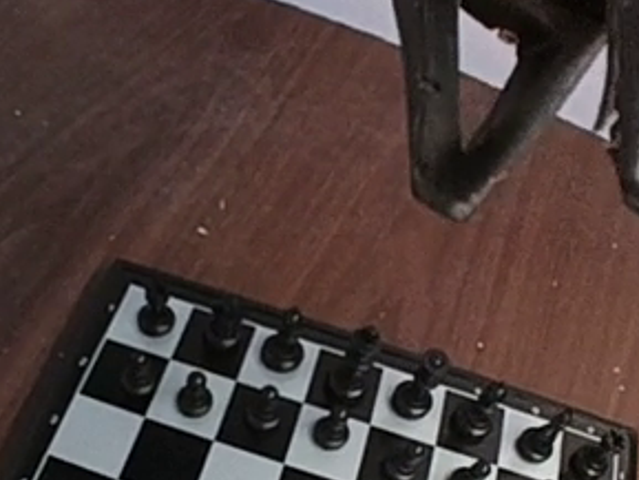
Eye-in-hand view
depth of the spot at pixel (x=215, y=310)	32.9 cm
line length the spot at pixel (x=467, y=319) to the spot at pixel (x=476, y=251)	5.1 cm
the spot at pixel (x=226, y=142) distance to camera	45.4 cm
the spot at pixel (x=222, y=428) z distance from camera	31.0 cm
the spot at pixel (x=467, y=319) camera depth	39.9 cm
